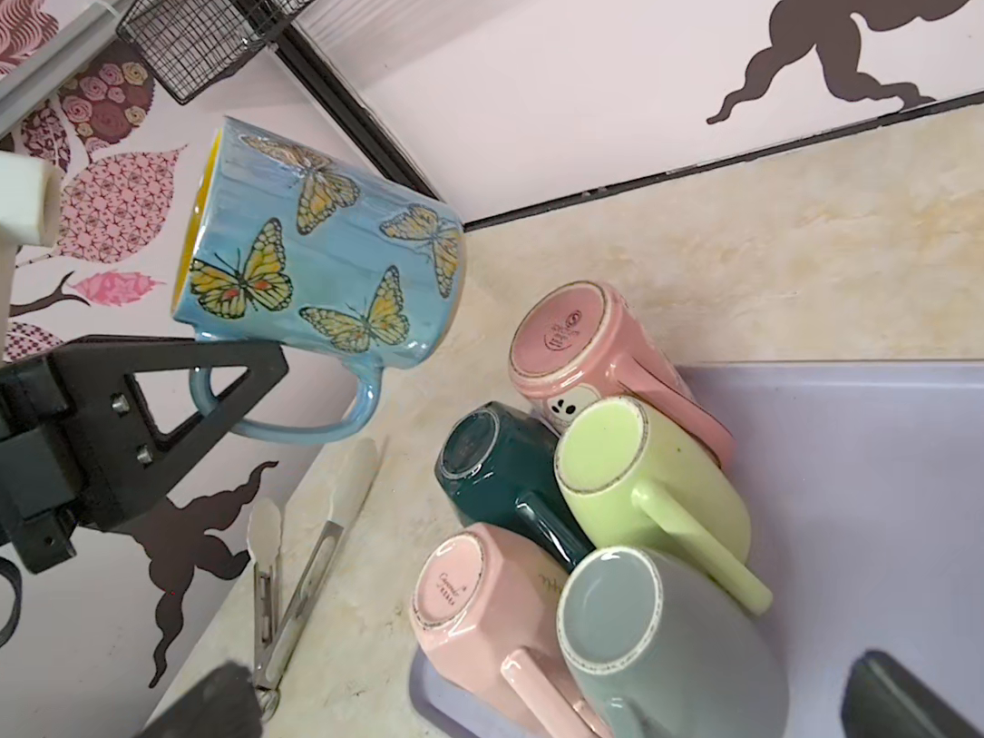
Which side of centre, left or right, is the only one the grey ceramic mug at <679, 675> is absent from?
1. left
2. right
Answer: 1.
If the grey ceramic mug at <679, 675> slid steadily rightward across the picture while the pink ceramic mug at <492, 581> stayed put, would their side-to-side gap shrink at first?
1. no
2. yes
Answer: 1.
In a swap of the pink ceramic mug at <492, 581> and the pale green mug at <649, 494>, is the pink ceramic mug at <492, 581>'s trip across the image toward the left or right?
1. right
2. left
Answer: 1.
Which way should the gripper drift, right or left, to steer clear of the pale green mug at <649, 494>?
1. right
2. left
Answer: 2.
